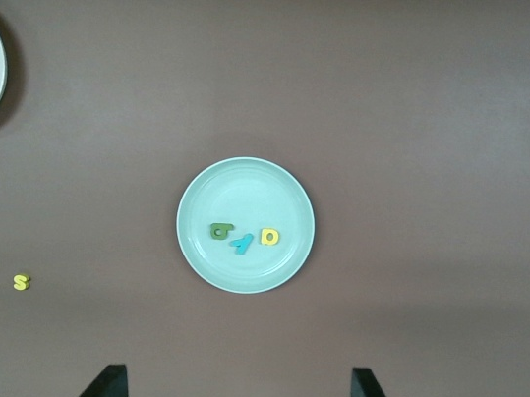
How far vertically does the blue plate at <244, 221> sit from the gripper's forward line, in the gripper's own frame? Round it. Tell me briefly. About 4 cm up.
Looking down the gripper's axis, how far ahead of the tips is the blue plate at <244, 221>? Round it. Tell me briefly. Roughly 41 cm ahead of the tips.
